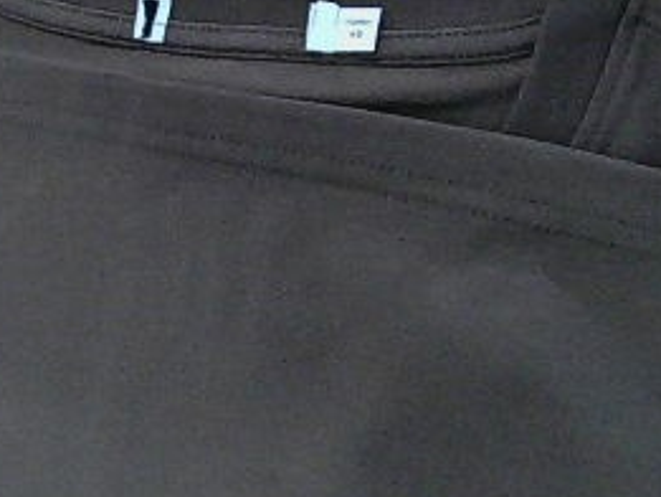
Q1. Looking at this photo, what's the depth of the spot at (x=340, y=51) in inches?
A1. About 12.0 inches.

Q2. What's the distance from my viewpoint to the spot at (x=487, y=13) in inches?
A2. About 11.6 inches.

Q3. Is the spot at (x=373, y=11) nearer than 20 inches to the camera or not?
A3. Yep.

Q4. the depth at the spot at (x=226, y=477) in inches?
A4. About 12.6 inches.

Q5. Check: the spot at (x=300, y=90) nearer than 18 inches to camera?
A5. Yep.

